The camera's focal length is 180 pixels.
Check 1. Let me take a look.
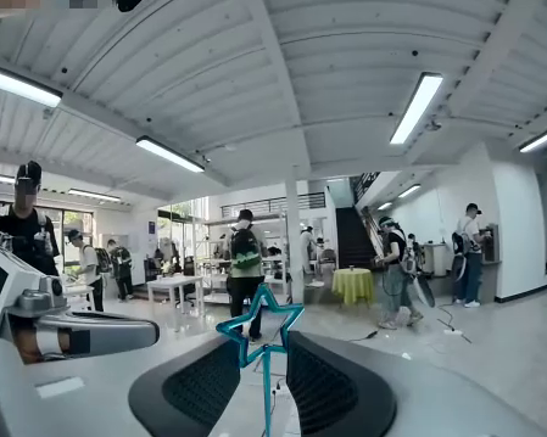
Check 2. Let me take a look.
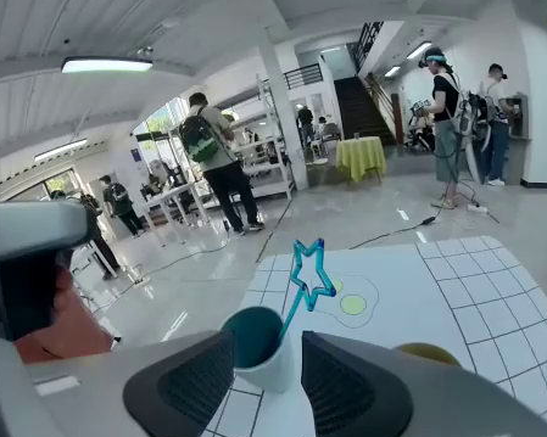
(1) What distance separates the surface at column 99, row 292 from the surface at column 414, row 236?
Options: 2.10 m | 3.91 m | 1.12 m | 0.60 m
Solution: 3.91 m
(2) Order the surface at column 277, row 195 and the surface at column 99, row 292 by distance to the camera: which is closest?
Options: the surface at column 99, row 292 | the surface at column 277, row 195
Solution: the surface at column 99, row 292
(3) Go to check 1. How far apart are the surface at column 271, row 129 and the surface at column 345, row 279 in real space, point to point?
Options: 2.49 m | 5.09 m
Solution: 2.49 m
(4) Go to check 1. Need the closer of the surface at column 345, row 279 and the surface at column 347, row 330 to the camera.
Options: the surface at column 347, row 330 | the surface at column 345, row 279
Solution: the surface at column 347, row 330
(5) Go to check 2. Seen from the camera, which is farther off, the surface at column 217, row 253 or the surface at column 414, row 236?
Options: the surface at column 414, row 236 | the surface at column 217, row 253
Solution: the surface at column 217, row 253
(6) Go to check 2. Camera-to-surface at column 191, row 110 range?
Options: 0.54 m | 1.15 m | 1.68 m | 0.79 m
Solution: 1.68 m
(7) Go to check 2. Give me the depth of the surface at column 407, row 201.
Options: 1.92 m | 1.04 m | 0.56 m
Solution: 1.92 m
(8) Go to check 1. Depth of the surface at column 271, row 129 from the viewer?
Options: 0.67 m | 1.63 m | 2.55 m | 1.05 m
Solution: 2.55 m
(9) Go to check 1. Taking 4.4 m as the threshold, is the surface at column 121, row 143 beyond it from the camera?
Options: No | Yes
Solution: No
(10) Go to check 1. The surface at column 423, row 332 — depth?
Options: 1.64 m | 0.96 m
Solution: 1.64 m
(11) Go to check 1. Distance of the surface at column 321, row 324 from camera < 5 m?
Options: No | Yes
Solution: Yes
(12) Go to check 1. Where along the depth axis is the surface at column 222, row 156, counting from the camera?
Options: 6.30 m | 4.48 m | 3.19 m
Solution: 3.19 m
